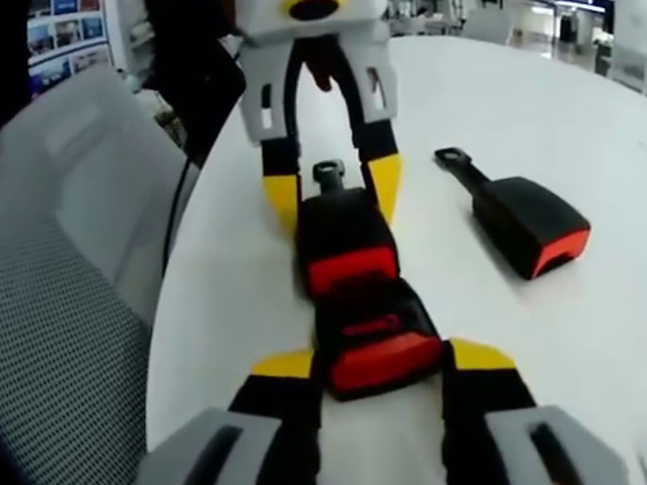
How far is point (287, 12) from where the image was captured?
0.098 meters

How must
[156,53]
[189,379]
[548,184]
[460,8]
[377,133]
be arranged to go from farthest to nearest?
[460,8] → [156,53] → [548,184] → [377,133] → [189,379]

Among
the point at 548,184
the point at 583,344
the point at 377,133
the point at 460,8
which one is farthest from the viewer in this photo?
the point at 460,8

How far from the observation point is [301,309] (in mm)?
153

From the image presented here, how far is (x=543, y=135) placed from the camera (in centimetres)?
24.5

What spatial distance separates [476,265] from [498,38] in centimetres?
152.9

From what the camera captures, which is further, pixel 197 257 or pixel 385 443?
pixel 197 257

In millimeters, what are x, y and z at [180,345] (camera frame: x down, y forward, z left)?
(61, 149, 87)

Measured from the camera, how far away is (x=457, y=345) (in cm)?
9.6

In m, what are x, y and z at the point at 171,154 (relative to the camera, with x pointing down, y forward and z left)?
(-0.097, 0.293, 0.182)

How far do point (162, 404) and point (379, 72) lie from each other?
0.225m

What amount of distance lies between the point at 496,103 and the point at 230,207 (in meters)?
0.383

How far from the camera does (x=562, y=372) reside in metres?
0.089

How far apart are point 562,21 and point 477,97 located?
20.412 ft

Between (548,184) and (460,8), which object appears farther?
(460,8)

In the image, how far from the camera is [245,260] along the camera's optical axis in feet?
0.624

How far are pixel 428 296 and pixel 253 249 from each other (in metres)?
0.119

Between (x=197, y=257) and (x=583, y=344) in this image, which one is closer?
(x=583, y=344)

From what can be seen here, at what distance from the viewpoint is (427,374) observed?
10.6 centimetres

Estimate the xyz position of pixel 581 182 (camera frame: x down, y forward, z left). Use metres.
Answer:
(-0.050, 0.174, -0.225)

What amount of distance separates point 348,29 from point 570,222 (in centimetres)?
16.4

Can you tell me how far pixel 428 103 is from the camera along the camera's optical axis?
0.350 m

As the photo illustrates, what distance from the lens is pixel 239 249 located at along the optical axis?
19.9 cm
